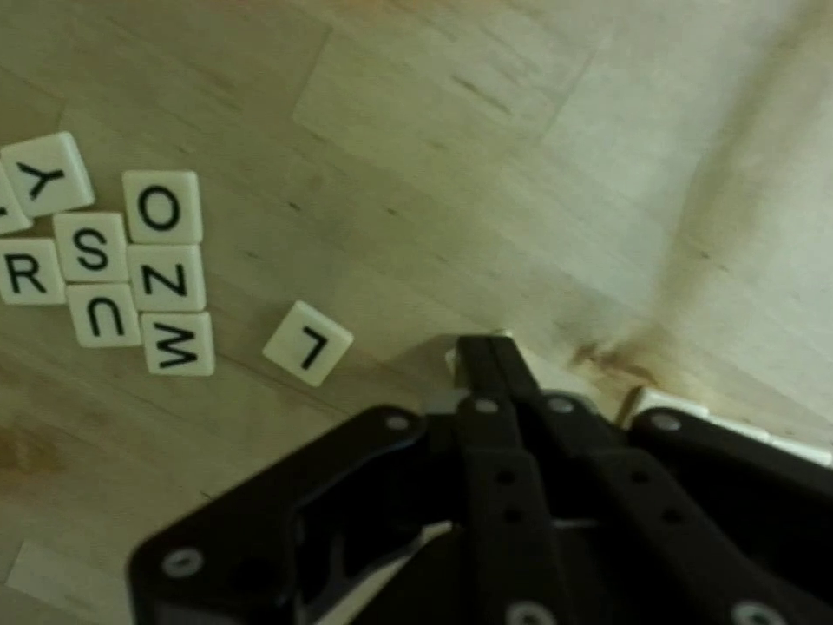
Q: Ignore everything else; how wide is the block at 311,341?
A: It measures about 0.019 m.
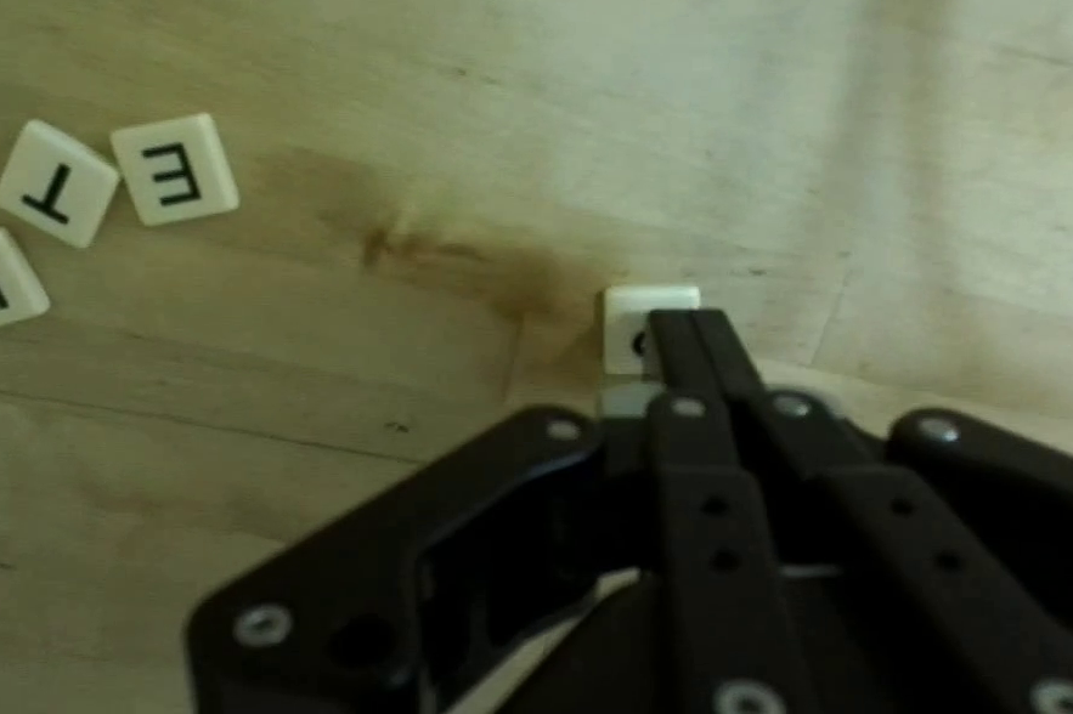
Q: Ignore everything else; how wide is the pale block at 170,157?
A: It measures about 0.020 m.
